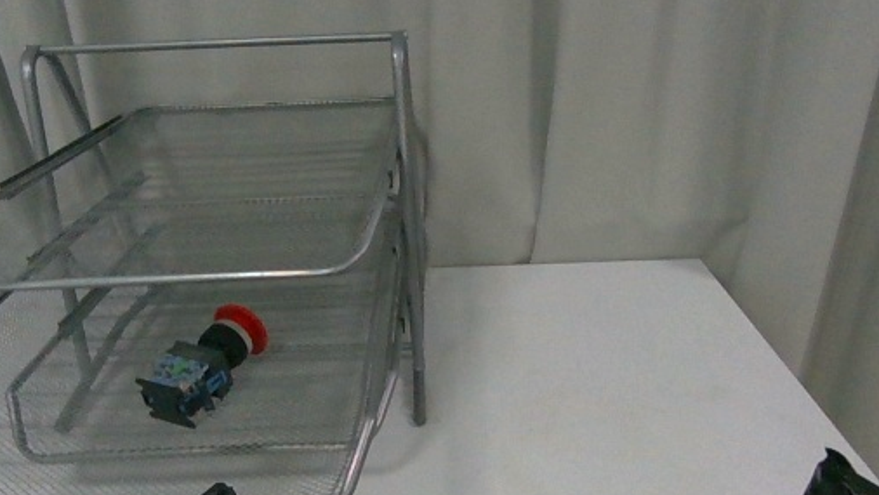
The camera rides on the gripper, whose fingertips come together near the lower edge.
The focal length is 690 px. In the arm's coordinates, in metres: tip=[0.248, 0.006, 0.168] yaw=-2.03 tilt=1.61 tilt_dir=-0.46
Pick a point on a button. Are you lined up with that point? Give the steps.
Button: pixel (204, 369)
Spot straight below the gripper: below the picture
Offset right in the picture ≈ -0.186 m
Offset up in the picture ≈ 0.358 m
Picture right, in the arm's axes = (cos(yaw), sin(yaw)) = (cos(-2.03), sin(-2.03)) = (-0.443, -0.896)
Picture up, in the arm's axes = (-sin(yaw), cos(yaw)) = (0.896, -0.443)
Move = offset right × picture right + offset up × picture up = -0.186 × (-0.443, -0.896) + 0.358 × (0.896, -0.443) = (0.403, 0.008) m
Goal = tip + move = (0.248, 0.006) + (0.403, 0.008) = (0.651, 0.014) m
Distance to move = √(0.403² + 0.008²) = 0.403 m
Lined up (within 0.02 m)? 0.403 ≥ 0.02, so no
